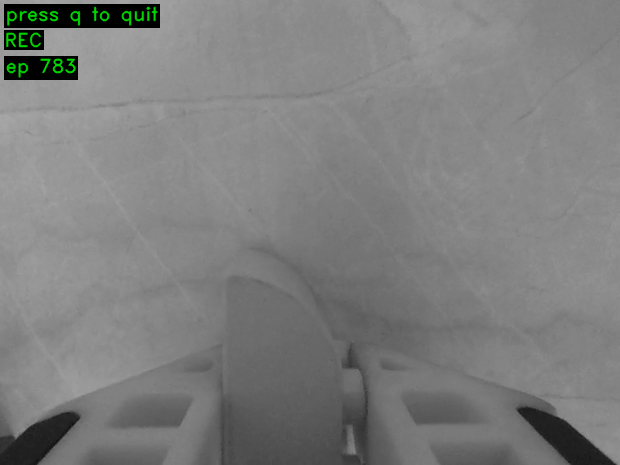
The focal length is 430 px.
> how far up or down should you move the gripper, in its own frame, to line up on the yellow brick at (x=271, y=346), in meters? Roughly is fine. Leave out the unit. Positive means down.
-0.02
